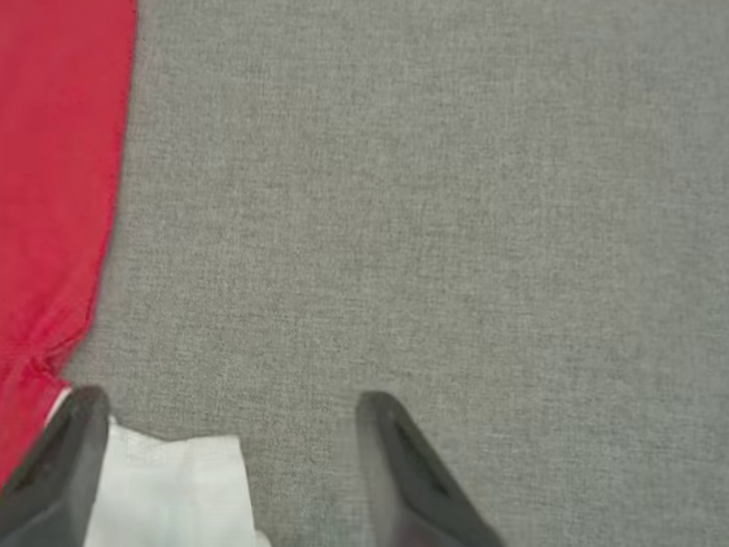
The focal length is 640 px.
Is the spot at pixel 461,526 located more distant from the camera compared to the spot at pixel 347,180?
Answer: no
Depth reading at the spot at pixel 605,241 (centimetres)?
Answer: around 24.7 centimeters
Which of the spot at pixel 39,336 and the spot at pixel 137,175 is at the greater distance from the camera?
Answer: the spot at pixel 137,175
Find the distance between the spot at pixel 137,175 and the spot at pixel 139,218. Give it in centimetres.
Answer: around 1.8 centimeters
